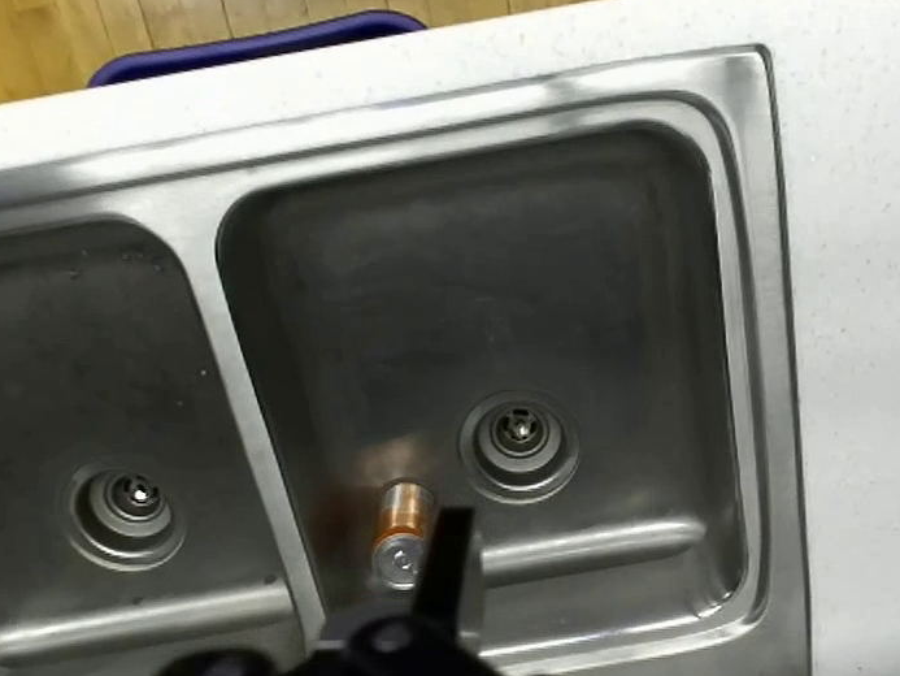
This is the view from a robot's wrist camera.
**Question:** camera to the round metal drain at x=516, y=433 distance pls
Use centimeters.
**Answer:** 87.8

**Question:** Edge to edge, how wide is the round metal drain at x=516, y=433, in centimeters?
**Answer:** 10.1

